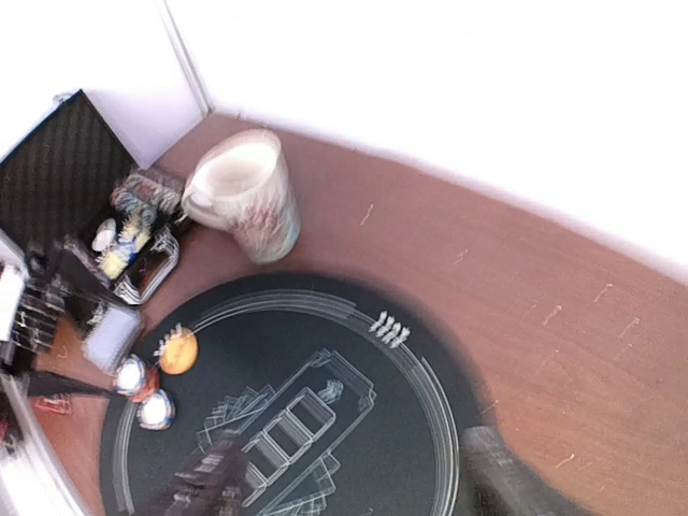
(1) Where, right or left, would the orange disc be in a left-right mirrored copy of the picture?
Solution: right
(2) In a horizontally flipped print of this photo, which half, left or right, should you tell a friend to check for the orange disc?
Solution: right
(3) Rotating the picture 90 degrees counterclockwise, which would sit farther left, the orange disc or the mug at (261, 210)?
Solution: the mug
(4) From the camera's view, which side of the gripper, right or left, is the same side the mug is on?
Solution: left
